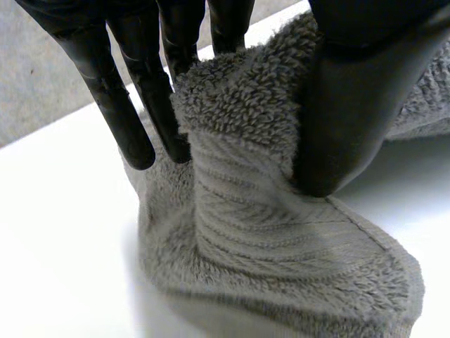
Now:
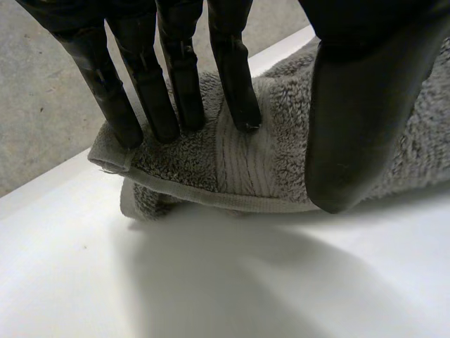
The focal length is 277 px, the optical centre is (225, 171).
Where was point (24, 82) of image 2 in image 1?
[15, 44]
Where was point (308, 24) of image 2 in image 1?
[295, 3]
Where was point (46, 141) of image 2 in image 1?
[36, 101]
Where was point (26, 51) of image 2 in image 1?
[16, 14]
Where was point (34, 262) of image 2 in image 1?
[31, 203]
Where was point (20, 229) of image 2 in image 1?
[17, 179]
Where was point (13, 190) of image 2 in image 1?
[6, 145]
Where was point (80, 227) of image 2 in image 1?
[67, 179]
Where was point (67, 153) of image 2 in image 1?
[56, 114]
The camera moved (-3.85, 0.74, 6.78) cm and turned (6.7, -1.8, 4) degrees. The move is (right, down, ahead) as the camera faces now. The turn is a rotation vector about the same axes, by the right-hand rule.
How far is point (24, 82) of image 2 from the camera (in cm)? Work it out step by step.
In image 1: (15, 44)
Lens distortion: small
With the camera's turn undone = (15, 44) rotated by (-6.7, 1.8, -4) degrees = (30, 97)
Parallax in y = 97 - 82 = 15 px
Pixels from centre = 97 - 171 = -74 px
Depth = (focal length × move down - pixels from centre × move ahead) / parallax = (277 × 0.74 - (-74) × 6.78) / 15 = (204.98 - (-501.72)) / 15 = 706.7 / 15 = 47.1 cm
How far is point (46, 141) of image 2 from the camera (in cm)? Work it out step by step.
In image 1: (36, 101)
Lens distortion: small
With the camera's turn undone = (36, 101) rotated by (-6.7, 1.8, -4) degrees = (49, 148)
Parallax in y = 148 - 141 = 7 px, too small to triangulate
Depth by eye ≈ 51.0 cm
